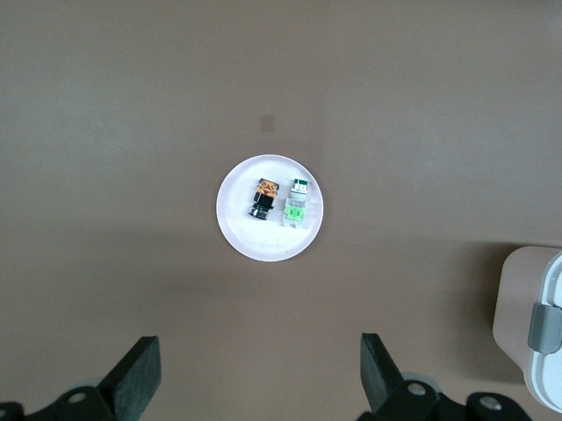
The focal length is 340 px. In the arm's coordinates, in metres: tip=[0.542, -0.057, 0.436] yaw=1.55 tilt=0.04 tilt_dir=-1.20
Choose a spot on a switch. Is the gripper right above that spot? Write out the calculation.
Switch: pixel (263, 198)
Going straight down, the gripper lands at: (287, 224)
Offset right in the picture ≈ -0.039 m
Offset up in the picture ≈ 0.046 m
Picture right, in the arm's axes = (cos(yaw), sin(yaw)) = (cos(1.55), sin(1.55)) = (0.021, 1.000)
Picture up, in the arm's axes = (-sin(yaw), cos(yaw)) = (-1.000, 0.021)
Move = offset right × picture right + offset up × picture up = -0.039 × (0.021, 1.000) + 0.046 × (-1.000, 0.021) = (-0.047, -0.038) m
Target = tip + move = (0.542, -0.057) + (-0.047, -0.038) = (0.495, -0.095) m
Distance to move = √((-0.047)² + (-0.038)²) = 0.060 m
Lined up (within 0.02 m)? 0.060 ≥ 0.02, so no
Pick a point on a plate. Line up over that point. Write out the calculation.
Plate: pixel (255, 241)
Going straight down, the gripper lands at: (287, 224)
Offset right in the picture ≈ -0.059 m
Offset up in the picture ≈ -0.032 m
Picture right, in the arm's axes = (cos(yaw), sin(yaw)) = (cos(1.55), sin(1.55)) = (0.021, 1.000)
Picture up, in the arm's axes = (-sin(yaw), cos(yaw)) = (-1.000, 0.021)
Move = offset right × picture right + offset up × picture up = -0.059 × (0.021, 1.000) + (-0.032) × (-1.000, 0.021) = (0.031, -0.060) m
Target = tip + move = (0.542, -0.057) + (0.031, -0.060) = (0.573, -0.117) m
Distance to move = √(0.031² + (-0.060)²) = 0.068 m
Already lined up (within 0.02 m)? 0.068 ≥ 0.02, so no
